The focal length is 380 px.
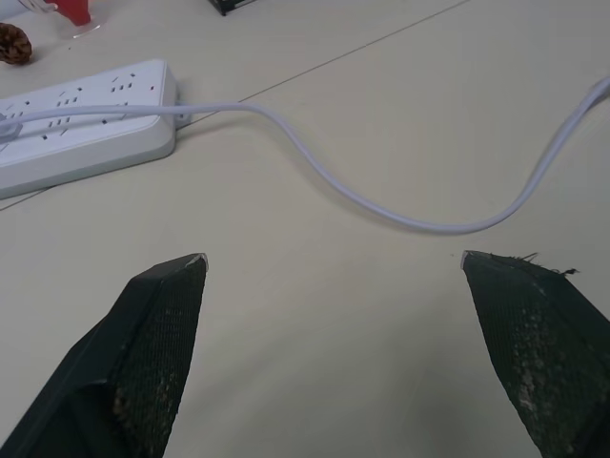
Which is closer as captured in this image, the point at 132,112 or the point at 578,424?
the point at 578,424

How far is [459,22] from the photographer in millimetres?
295

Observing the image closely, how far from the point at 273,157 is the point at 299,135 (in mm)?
24

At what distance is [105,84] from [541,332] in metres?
0.32

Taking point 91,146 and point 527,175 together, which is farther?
point 91,146

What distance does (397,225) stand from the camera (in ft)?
0.62

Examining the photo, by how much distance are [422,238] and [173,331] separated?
0.13m

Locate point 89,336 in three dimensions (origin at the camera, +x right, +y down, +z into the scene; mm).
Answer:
(-36, 17, 61)

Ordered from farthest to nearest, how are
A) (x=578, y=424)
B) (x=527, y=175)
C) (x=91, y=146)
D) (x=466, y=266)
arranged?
(x=91, y=146) > (x=527, y=175) > (x=466, y=266) > (x=578, y=424)

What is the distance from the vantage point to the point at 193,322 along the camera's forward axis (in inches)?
3.59

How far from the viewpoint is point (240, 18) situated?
37.8cm

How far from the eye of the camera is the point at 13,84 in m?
0.38

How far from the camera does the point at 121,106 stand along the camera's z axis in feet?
0.85

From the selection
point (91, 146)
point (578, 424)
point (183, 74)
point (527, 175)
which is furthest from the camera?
point (183, 74)

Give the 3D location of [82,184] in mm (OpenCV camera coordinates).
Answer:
(-156, -32, 260)

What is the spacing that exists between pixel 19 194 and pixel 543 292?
319mm

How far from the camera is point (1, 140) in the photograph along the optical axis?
0.26 metres

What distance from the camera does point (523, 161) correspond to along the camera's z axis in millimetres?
199

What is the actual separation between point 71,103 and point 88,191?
0.07 metres

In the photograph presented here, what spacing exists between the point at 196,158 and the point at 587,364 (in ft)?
0.78

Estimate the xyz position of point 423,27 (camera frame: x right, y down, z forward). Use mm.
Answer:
(96, -165, 300)

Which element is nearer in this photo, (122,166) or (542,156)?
(542,156)

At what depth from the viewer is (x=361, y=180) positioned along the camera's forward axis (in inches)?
8.29
